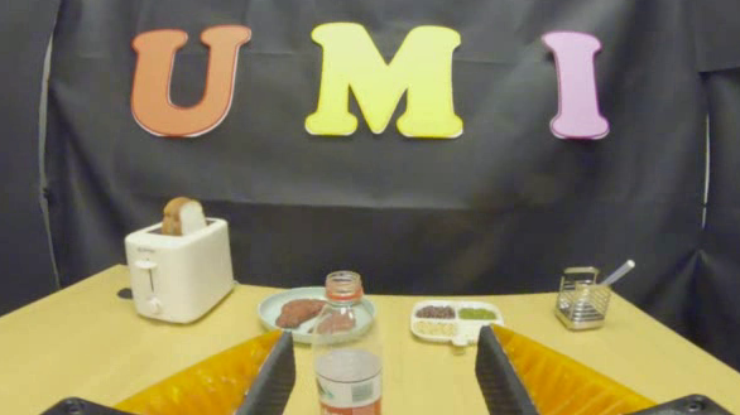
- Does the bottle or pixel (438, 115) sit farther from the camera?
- Pixel (438, 115).
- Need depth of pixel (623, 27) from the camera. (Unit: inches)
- 31.4 inches.
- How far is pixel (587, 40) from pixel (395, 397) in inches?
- 38.3 inches.
